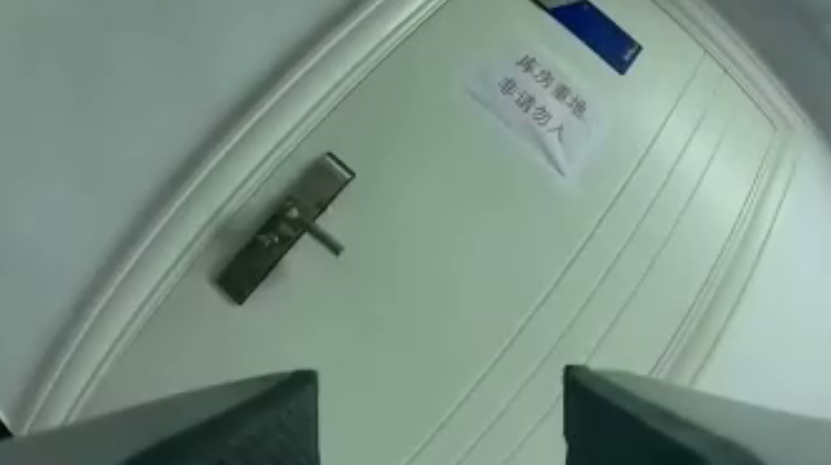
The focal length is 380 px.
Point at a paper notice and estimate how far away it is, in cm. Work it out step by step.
Location: (536, 111)
Edges: (494, 62), (592, 152)
Apparent size = sqrt((592 - 494)**2 + (152 - 62)**2) = 133 px
Real size ~ 28.4 cm
Distance = focal length * real size / apparent size = 380 * 28.4 / 133 = 81.1 cm
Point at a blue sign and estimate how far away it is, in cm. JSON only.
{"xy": [586, 26], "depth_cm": 82.1}
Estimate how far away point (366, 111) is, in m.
0.730
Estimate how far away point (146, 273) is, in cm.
61.2
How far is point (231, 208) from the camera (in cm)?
66.5
